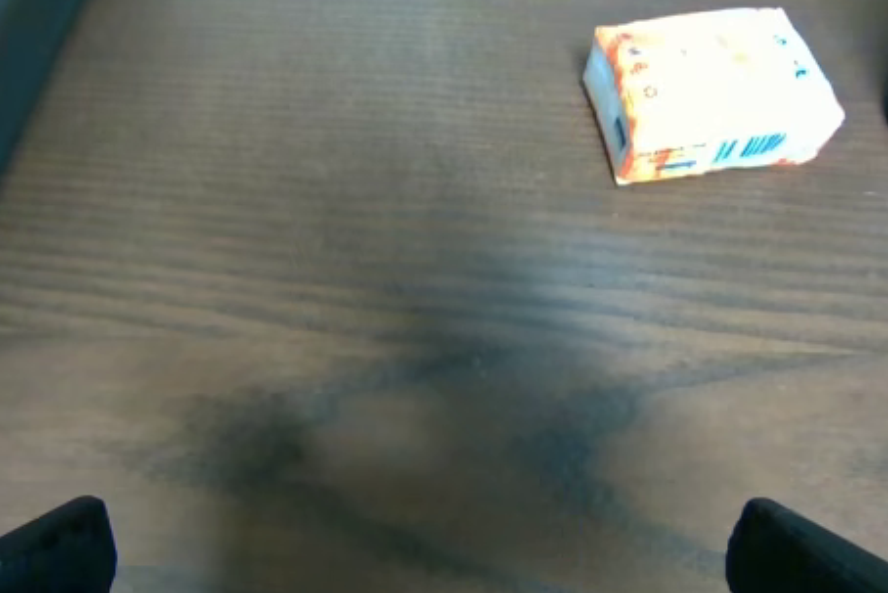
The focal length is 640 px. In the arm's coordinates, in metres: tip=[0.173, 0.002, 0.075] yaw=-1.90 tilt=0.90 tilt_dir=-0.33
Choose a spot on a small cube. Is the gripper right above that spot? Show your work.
Small cube: at (712, 98)
Where the gripper would land: (413, 567)
Gap right in the picture ≈ 0.098 m
Gap up in the picture ≈ 0.141 m
Picture right, in the arm's axes = (cos(yaw), sin(yaw)) = (cos(-1.90), sin(-1.90)) = (-0.323, -0.946)
Picture up, in the arm's axes = (-sin(yaw), cos(yaw)) = (0.946, -0.323)
Move = gap right × picture right + gap up × picture up = 0.098 × (-0.323, -0.946) + 0.141 × (0.946, -0.323) = (0.102, -0.138) m
Goal = tip + move = (0.173, 0.002) + (0.102, -0.138) = (0.275, -0.136) m
Length of the move = √(0.102² + (-0.138)²) = 0.172 m
Lined up (within 0.02 m)? 0.172 ≥ 0.02, so no
